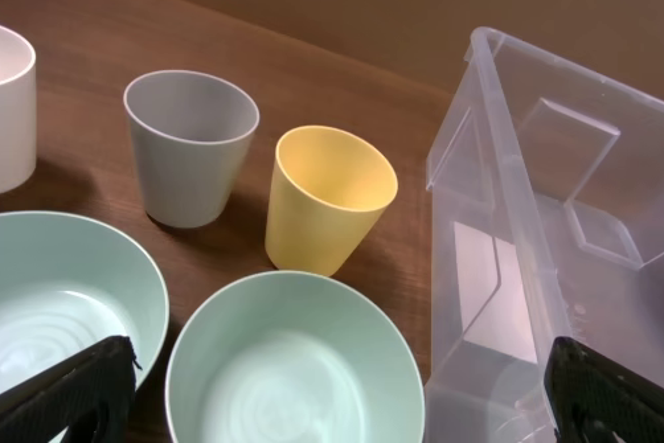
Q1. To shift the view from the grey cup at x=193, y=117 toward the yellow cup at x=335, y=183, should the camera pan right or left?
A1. right

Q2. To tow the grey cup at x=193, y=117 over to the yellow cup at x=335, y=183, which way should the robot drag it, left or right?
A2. right

